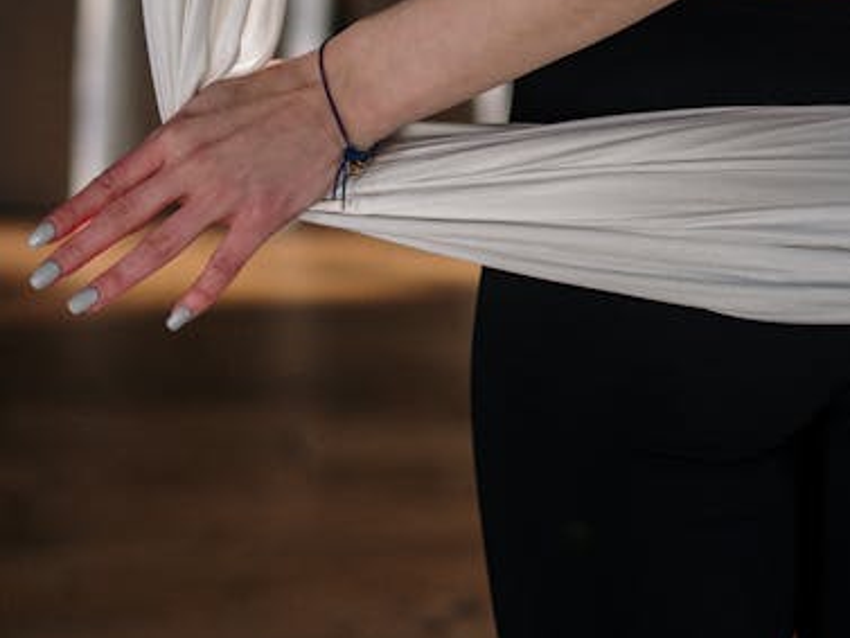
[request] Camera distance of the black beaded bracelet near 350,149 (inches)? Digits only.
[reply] 60.8
